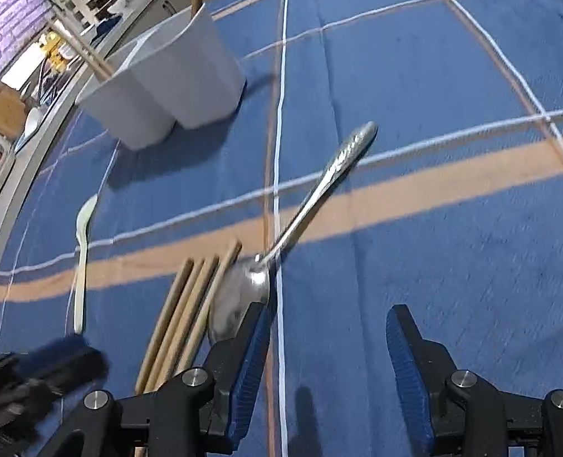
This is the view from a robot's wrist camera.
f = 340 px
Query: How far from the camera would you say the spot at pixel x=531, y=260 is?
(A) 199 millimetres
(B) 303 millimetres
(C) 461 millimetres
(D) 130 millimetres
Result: D
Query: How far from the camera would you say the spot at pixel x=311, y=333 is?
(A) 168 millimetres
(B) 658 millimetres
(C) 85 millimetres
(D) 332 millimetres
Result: A
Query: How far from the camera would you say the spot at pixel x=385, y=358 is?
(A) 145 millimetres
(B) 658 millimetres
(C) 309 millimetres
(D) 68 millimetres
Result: A
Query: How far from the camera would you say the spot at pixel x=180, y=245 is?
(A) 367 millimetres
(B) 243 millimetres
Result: B
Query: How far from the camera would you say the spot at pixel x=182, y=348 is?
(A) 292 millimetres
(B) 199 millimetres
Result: B
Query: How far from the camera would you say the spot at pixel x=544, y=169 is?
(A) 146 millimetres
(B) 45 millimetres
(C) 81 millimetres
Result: A
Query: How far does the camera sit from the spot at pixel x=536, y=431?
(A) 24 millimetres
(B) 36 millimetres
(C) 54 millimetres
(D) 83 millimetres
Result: C
